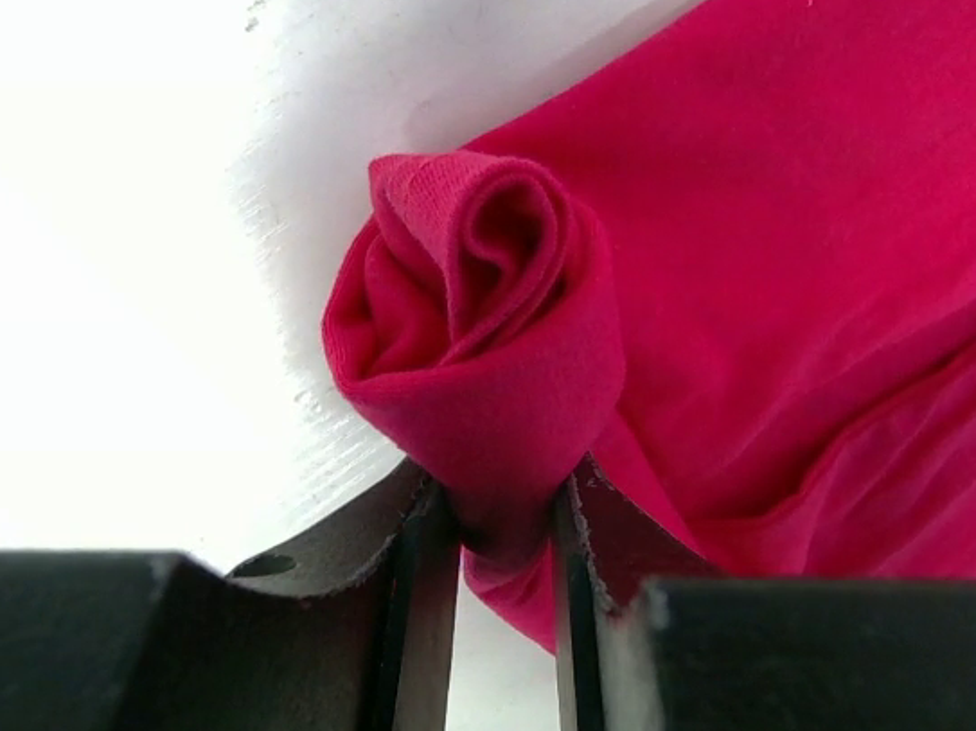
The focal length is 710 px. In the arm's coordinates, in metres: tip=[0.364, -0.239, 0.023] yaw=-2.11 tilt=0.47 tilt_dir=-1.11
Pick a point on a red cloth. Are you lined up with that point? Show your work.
Red cloth: at (786, 268)
Spot straight below the gripper: (502, 418)
Error right in the picture ≈ 0.063 m
Error up in the picture ≈ 0.031 m
Picture right, in the arm's axes = (cos(yaw), sin(yaw)) = (cos(-2.11), sin(-2.11)) = (-0.513, -0.858)
Picture up, in the arm's axes = (-sin(yaw), cos(yaw)) = (0.858, -0.513)
Move = error right * picture right + error up * picture up = 0.063 * (-0.513, -0.858) + 0.031 * (0.858, -0.513) = (-0.006, -0.070) m
Target = tip + move = (0.364, -0.239) + (-0.006, -0.070) = (0.358, -0.309) m
Length of the move = sqrt((-0.006)^2 + (-0.070)^2) = 0.070 m
Lined up (within 0.02 m)? 0.070 >= 0.02, so no
